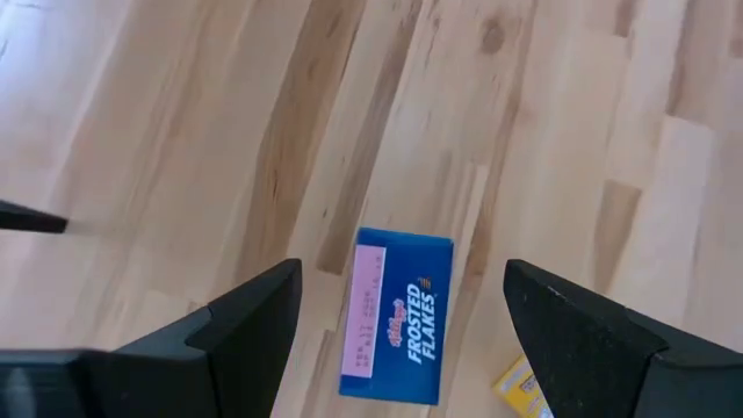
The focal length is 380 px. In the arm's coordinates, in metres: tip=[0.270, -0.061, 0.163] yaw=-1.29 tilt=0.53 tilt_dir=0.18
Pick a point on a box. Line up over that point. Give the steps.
Box: at (398, 332)
Spot straight below the gripper: (391, 278)
Error right in the image ≈ 0.003 m
Error up in the image ≈ -0.022 m
Image right, in the arm's axes = (cos(yaw), sin(yaw)) = (cos(-1.29), sin(-1.29)) = (0.277, -0.961)
Image up, in the arm's axes = (-sin(yaw), cos(yaw)) = (0.961, 0.277)
Move = error right * image right + error up * image up = 0.003 * (0.277, -0.961) + (-0.022) * (0.961, 0.277) = (-0.020, -0.009) m
Target = tip + move = (0.270, -0.061) + (-0.020, -0.009) = (0.250, -0.070) m
Distance to move = sqrt((-0.020)^2 + (-0.009)^2) = 0.022 m
Already lined up (within 0.02 m)? 0.022 >= 0.02, so no
